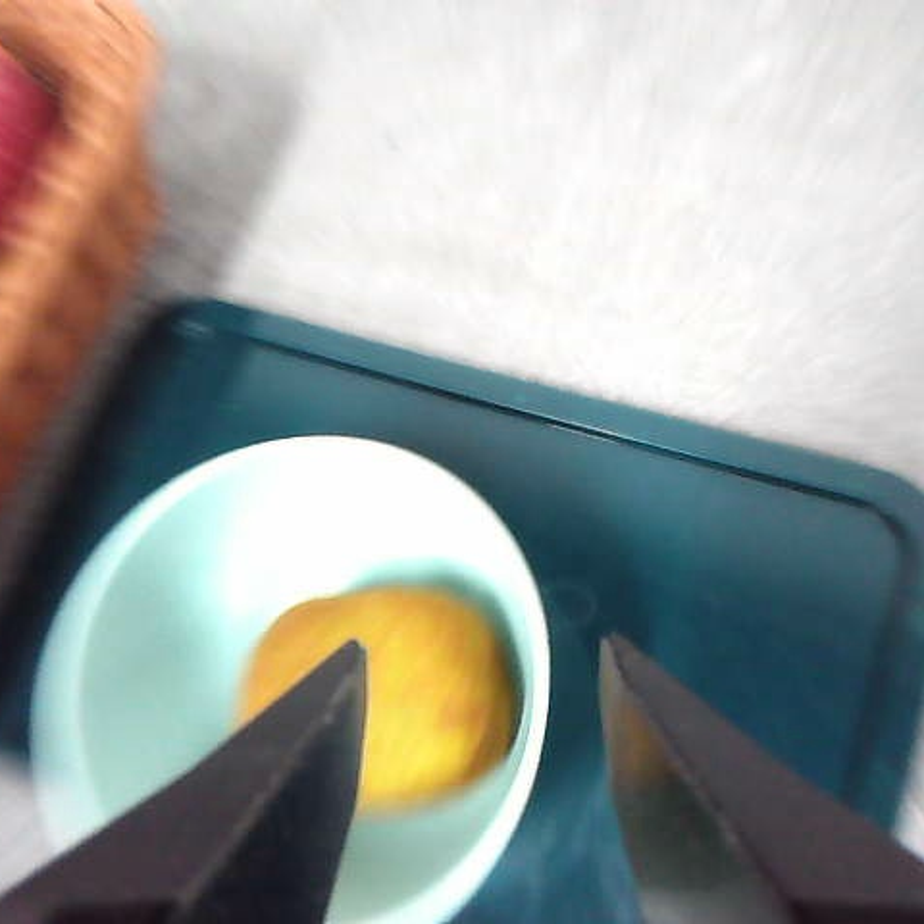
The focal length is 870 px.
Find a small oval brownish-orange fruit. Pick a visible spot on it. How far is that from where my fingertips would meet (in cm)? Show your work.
Where the fingertips would meet: pixel (486, 668), depth ≈ 12.3 cm
Small oval brownish-orange fruit: pixel (395, 697), depth ≈ 20.4 cm
Forward = object depth - fingertip depth = 20.4 - 12.3 = 8.1 cm
Right of the fingertips ≈ -2.1 cm
Down from the fingertips ≈ 2.6 cm
Straight-line distance = √(forward² + right² + down²) = √(8.1² + (-2.1)² + 2.6²) = 8.8 cm
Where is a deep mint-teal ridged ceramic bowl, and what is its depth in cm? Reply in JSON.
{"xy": [166, 655], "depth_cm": 23.3}
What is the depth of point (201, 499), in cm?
22.3
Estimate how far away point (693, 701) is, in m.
0.101
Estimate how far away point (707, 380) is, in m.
0.264
